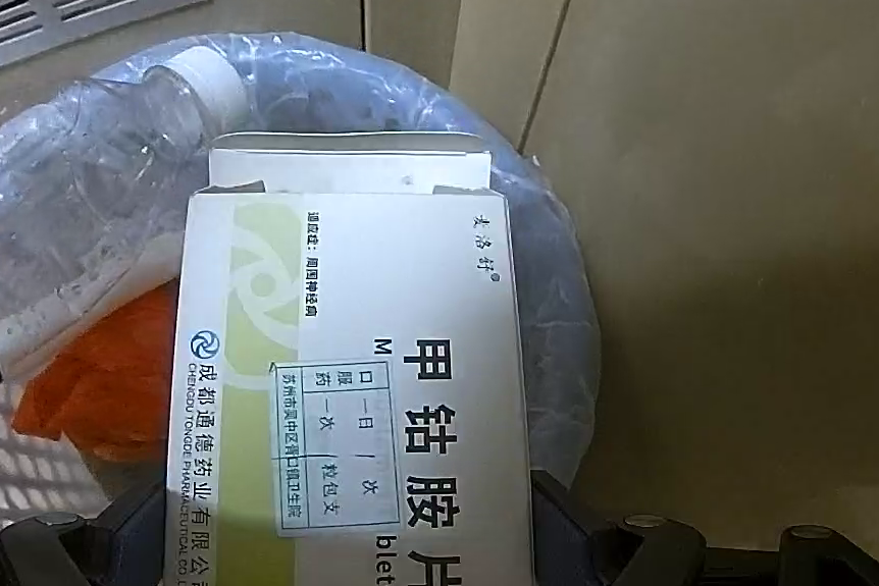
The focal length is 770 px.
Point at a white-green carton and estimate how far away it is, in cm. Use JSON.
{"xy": [348, 546], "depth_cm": 11.6}
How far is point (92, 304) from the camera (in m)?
0.282
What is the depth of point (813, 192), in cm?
11.2
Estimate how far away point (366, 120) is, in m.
0.269
